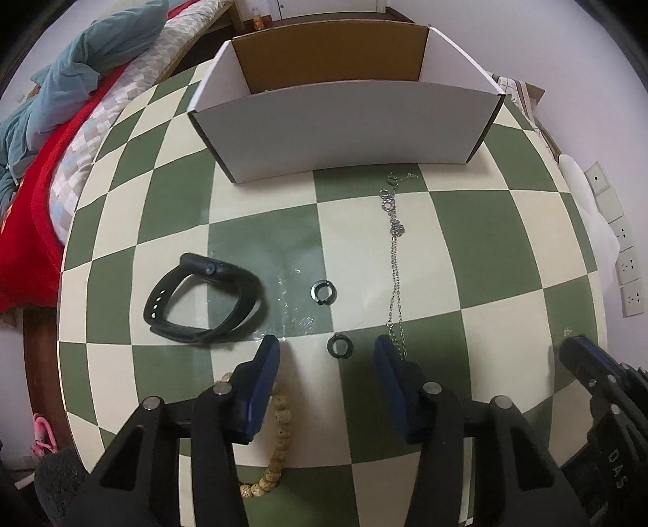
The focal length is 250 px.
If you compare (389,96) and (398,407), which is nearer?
(398,407)

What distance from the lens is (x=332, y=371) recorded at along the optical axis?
5.00 inches

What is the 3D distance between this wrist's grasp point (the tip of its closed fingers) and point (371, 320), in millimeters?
27

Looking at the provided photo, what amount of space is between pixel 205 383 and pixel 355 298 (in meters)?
0.105

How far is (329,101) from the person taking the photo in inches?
4.08

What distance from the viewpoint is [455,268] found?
137 millimetres

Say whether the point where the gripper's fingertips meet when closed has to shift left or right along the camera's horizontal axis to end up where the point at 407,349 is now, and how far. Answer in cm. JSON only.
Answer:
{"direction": "right", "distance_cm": 4.5}

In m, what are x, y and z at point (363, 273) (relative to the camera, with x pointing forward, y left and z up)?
(0.140, -0.021, 0.001)

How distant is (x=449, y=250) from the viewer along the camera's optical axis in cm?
14.0

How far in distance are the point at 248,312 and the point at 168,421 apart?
0.073m

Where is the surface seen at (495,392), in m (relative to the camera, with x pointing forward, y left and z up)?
(0.115, -0.105, -0.072)

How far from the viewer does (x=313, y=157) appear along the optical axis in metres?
0.147

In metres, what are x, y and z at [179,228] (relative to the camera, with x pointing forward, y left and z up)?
(0.158, 0.108, 0.035)

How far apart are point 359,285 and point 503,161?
0.555 feet

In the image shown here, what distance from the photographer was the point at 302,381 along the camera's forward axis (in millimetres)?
127

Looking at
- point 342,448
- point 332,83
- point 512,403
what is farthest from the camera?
point 342,448

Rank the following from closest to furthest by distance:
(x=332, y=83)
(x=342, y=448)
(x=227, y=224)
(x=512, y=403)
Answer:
1. (x=512, y=403)
2. (x=332, y=83)
3. (x=342, y=448)
4. (x=227, y=224)

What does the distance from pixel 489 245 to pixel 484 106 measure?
91 mm

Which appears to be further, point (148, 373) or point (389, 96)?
point (148, 373)

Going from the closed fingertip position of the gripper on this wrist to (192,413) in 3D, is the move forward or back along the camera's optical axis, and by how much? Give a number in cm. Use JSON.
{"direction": "back", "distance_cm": 6.9}

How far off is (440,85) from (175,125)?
25.4 cm

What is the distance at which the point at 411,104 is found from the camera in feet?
0.346

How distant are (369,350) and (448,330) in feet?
0.157

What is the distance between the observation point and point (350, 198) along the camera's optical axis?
15.3 cm

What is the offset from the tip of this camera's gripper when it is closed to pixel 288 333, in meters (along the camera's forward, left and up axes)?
(0.003, 0.020, 0.003)

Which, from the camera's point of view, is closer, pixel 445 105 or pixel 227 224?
pixel 445 105

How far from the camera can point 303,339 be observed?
0.435 feet
